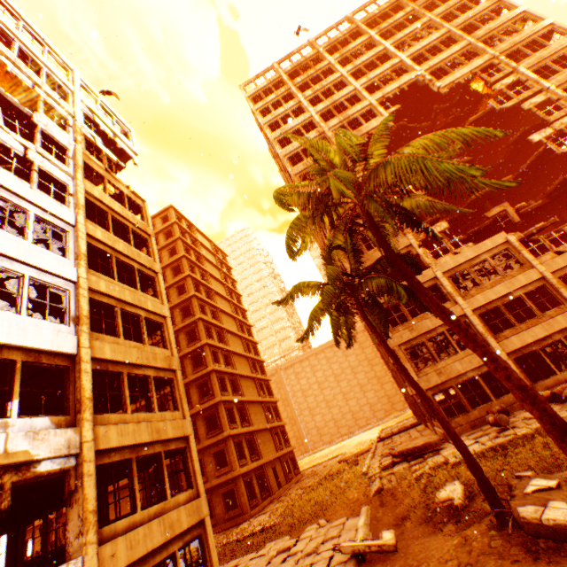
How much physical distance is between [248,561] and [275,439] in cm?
2052

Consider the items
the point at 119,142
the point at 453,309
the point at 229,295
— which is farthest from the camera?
the point at 229,295

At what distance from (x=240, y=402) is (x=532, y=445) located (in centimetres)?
2557

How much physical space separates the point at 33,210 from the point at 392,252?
13.2 metres

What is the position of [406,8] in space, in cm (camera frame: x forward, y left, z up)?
(3089, -1337, 2997)

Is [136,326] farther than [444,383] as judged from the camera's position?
No

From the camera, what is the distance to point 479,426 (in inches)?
618

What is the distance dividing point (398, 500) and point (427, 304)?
365 inches

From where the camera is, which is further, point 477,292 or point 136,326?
point 477,292

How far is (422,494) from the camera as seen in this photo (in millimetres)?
11141

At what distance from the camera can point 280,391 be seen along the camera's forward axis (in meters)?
64.8

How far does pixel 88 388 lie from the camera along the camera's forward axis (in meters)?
9.07

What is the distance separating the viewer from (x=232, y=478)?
2409 cm

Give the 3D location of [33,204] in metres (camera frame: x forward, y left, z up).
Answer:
(10.87, 9.59, 3.04)

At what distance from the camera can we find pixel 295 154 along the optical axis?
28.5m

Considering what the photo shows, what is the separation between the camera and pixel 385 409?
56.6 meters

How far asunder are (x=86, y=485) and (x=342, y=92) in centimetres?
3496

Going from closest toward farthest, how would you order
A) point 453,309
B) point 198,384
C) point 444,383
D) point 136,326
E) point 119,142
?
point 136,326
point 444,383
point 453,309
point 119,142
point 198,384

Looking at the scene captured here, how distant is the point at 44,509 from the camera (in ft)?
43.9

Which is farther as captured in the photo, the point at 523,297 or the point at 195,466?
the point at 523,297

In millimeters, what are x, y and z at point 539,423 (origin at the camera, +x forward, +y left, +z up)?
(5613, -5078, -2763)

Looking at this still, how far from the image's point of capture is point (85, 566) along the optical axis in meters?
6.82

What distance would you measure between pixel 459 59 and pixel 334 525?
121 ft
